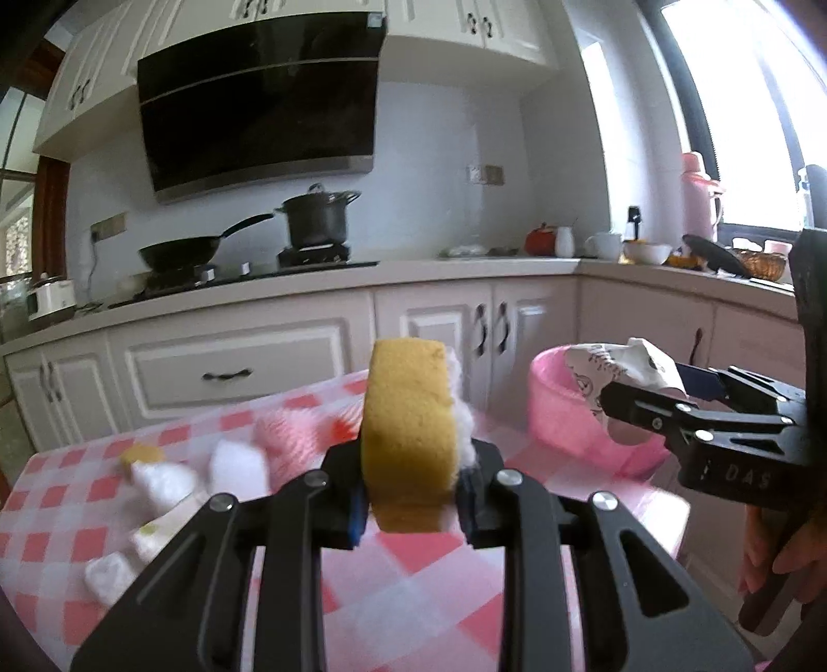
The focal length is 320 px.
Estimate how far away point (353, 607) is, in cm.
16.6
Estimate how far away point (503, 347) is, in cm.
82.9
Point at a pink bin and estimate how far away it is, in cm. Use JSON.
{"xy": [561, 418], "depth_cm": 33.2}
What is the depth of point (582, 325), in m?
0.852
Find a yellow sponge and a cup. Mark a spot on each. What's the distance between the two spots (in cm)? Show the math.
Yellow sponge: pixel (409, 423), depth ≈ 8.4 cm
Cup: pixel (604, 246), depth ≈ 83.6 cm
Gap in the image plane ≈ 67.8 cm
Depth gap = 83.6 - 8.4 = 75.2 cm
Distance = √(gap in the image plane² + depth gap²) = √(67.8² + 75.2²) = 101.3 cm
